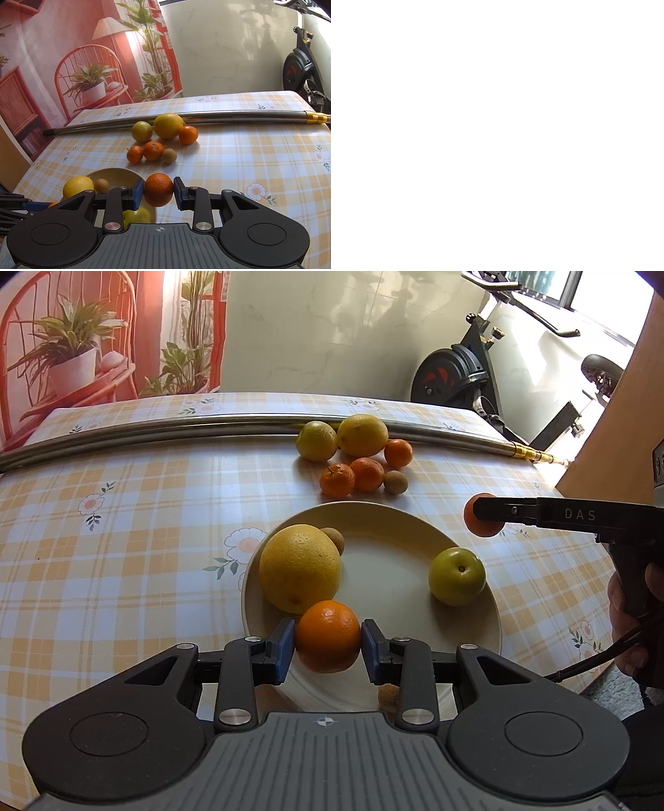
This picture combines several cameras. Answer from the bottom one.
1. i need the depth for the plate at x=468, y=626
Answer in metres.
~0.23 metres
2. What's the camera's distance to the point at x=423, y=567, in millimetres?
~263 millimetres
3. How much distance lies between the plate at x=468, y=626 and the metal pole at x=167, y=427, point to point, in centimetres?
~37 centimetres
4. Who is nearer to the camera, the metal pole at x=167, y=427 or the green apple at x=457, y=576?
the green apple
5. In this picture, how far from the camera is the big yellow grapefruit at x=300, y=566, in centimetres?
~18 centimetres
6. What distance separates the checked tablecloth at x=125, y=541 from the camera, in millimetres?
~225 millimetres
